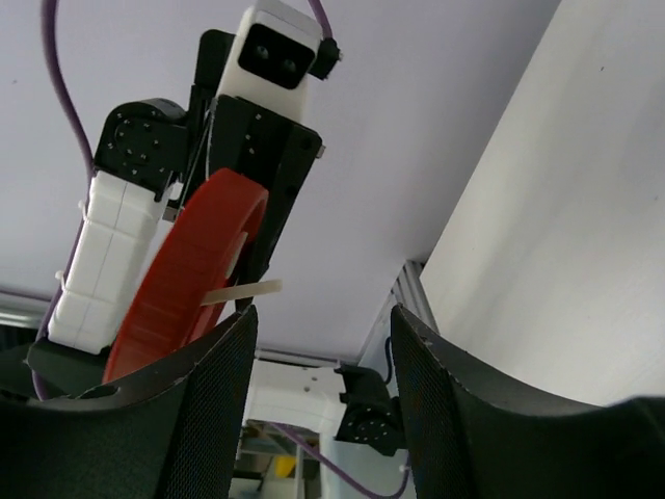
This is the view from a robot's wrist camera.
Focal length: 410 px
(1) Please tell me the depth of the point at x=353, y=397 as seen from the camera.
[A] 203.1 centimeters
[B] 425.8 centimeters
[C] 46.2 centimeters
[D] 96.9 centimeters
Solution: [C] 46.2 centimeters
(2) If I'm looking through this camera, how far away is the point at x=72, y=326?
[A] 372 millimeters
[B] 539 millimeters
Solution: [A] 372 millimeters
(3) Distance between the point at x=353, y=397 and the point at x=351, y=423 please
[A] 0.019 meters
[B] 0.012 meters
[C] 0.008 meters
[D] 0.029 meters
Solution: [D] 0.029 meters
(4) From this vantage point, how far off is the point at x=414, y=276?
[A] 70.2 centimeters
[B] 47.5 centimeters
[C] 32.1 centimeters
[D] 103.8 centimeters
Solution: [A] 70.2 centimeters
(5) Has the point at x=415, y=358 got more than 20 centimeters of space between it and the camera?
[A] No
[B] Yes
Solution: [A] No
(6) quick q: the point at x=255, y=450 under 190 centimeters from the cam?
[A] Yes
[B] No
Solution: [B] No
